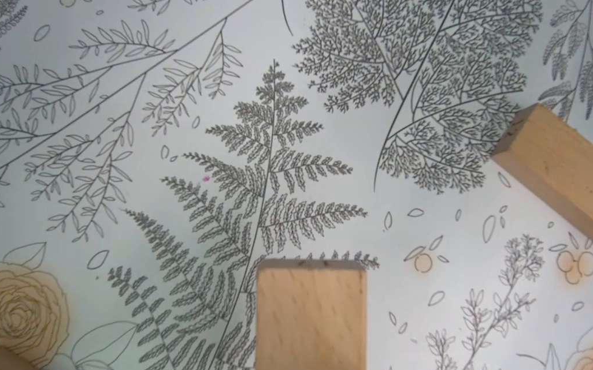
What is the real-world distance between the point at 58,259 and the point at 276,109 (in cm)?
10.1

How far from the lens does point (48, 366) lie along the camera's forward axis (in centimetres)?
14.7

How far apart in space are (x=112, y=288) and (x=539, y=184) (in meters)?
0.175

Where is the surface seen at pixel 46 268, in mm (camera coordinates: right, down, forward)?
(-95, 30, 151)

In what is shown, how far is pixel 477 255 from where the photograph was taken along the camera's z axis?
0.162 meters

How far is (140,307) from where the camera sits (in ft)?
0.497

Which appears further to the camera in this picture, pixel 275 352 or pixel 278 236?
pixel 278 236

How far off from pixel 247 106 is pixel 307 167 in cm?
3.4

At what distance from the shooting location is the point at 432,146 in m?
0.166

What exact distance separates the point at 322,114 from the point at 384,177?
3.6 centimetres

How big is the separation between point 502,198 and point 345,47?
9.1cm

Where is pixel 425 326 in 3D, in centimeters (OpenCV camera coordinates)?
(5.2, 5.4, 15.8)

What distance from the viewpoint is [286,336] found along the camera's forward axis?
0.292 feet

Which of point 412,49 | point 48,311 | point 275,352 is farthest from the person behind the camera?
point 412,49

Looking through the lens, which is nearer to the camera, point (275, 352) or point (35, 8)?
point (275, 352)

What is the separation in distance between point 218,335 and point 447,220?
0.102 m

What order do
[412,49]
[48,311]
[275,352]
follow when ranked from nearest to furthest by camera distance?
[275,352]
[48,311]
[412,49]

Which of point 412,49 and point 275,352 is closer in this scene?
point 275,352

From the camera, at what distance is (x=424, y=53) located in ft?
0.557

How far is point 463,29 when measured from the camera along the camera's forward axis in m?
0.172

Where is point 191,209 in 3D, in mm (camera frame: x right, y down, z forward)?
(-42, 9, 157)

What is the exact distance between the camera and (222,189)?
15.8cm

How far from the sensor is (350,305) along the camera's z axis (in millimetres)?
91
